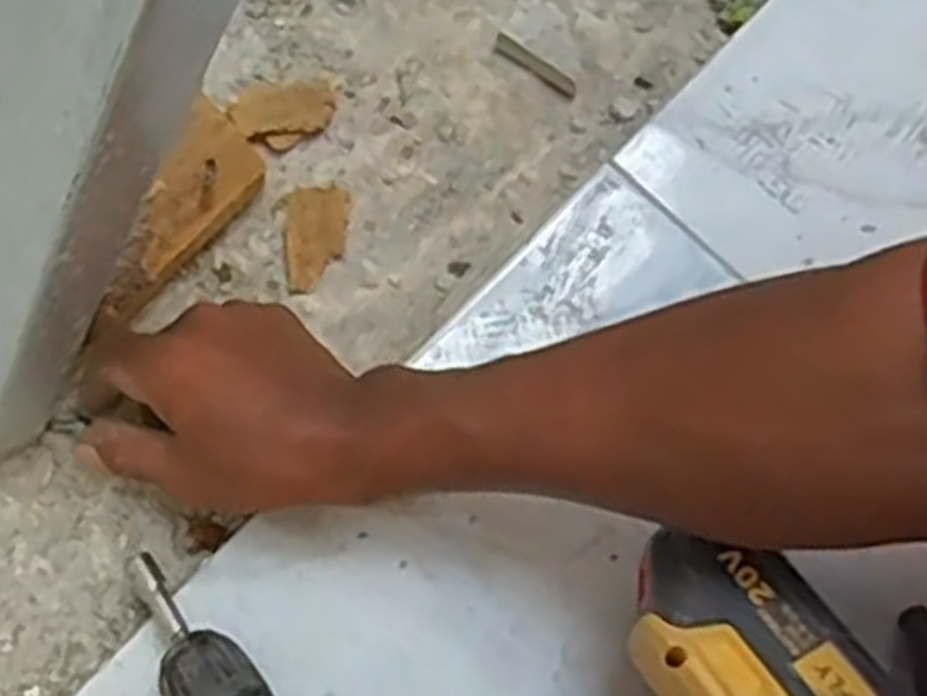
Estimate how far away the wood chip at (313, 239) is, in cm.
51.0
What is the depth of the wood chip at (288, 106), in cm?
52.8
